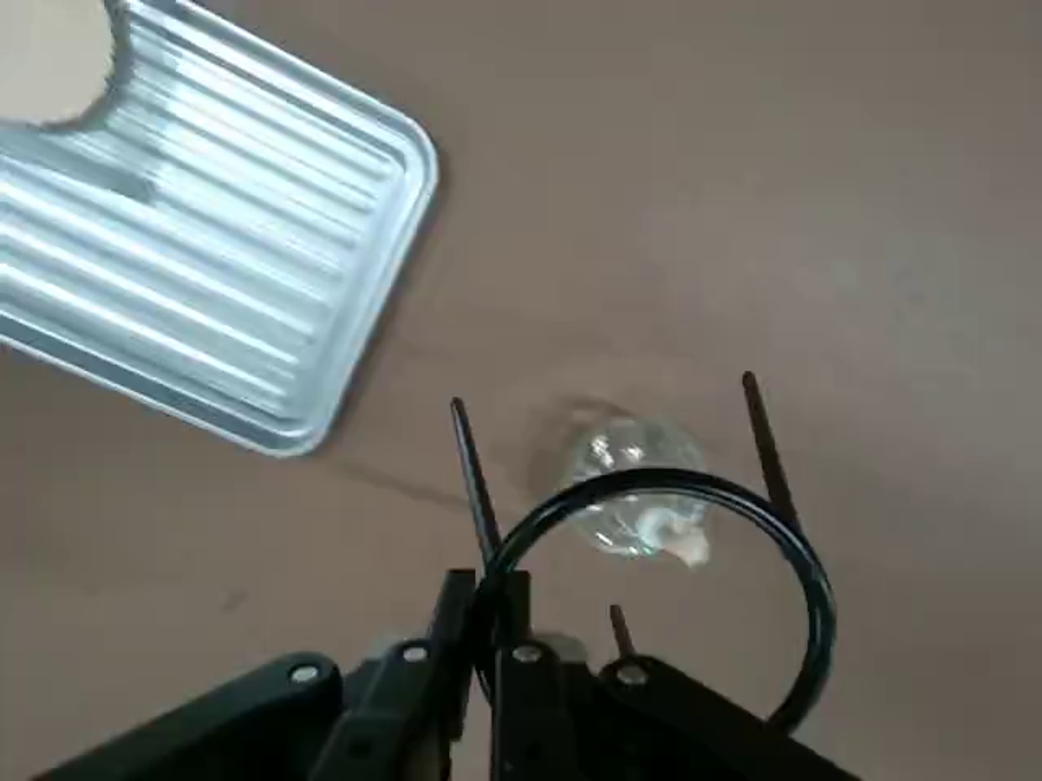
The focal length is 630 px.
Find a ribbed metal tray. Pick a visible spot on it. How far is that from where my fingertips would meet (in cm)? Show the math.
Where the fingertips would meet: at (490, 604), depth ≈ 15.6 cm
Ribbed metal tray: at (204, 244), depth ≈ 33.7 cm
Forward = object depth - fingertip depth = 33.7 - 15.6 = 18.1 cm
Right of the fingertips ≈ -16.3 cm
Down from the fingertips ≈ -13.4 cm
Total distance = √(forward² + right² + down²) = √(18.1² + (-16.3)² + (-13.4)²) = 27.8 cm
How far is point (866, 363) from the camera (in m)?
0.37
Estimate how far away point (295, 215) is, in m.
0.34
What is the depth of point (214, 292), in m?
0.34
